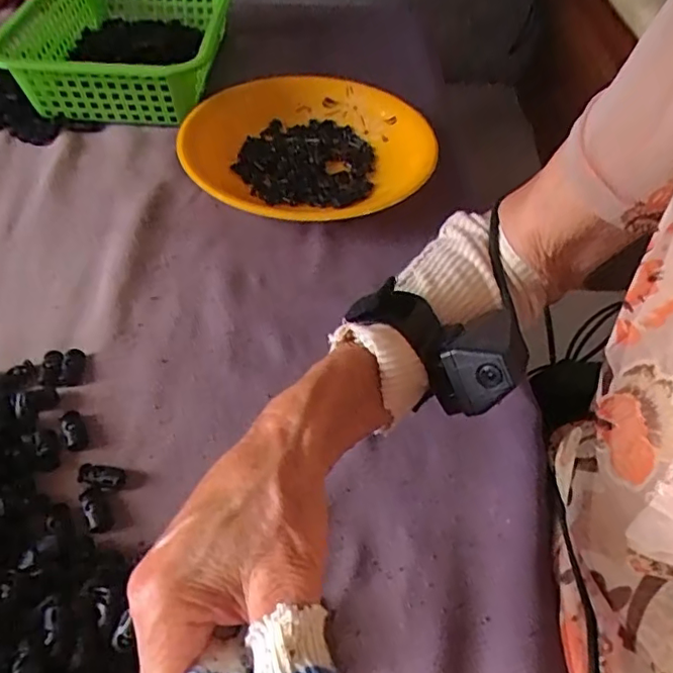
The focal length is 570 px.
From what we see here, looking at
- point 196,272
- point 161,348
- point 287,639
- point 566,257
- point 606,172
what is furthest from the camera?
point 196,272

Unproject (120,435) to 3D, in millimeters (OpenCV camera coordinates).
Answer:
(-145, 66, 385)

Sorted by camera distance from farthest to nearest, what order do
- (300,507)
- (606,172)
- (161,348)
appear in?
(161,348) → (606,172) → (300,507)

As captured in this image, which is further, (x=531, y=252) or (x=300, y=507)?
(x=531, y=252)

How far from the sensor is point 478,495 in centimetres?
36.6

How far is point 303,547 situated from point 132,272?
343 mm

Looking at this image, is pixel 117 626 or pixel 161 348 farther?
pixel 161 348

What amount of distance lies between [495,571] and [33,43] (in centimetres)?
71.0

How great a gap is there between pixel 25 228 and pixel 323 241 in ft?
0.867

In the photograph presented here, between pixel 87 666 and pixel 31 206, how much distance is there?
41.0cm

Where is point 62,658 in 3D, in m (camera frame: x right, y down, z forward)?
(-0.131, 0.153, 0.273)

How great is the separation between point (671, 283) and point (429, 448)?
0.193 meters

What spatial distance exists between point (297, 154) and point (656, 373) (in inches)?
17.15

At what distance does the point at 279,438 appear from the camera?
223mm

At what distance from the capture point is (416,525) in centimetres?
35.3

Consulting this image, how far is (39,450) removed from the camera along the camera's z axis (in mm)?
367

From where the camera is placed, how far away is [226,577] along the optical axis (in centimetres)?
19.0

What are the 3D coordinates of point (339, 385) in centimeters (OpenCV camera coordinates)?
(0.1, 2.1, 24.9)

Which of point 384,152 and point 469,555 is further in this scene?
point 384,152

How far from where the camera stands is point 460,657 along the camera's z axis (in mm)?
305

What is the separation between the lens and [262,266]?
0.490 m

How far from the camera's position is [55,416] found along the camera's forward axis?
385 millimetres

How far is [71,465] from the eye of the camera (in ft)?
1.201
